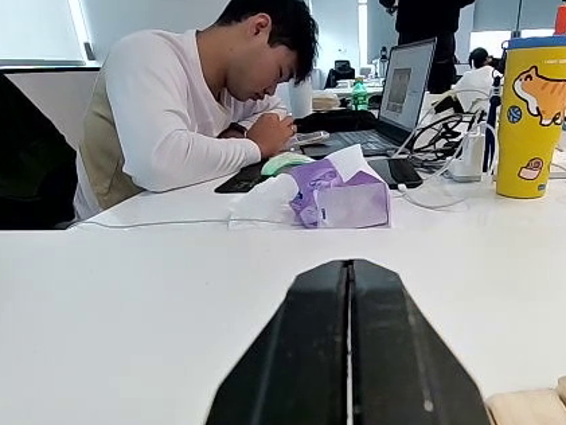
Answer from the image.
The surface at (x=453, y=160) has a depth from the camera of 685 millimeters.
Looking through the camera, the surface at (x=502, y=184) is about 567 millimeters away.
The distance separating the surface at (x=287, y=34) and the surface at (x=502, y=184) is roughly 658 millimeters.
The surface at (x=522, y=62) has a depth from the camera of 511 millimeters.
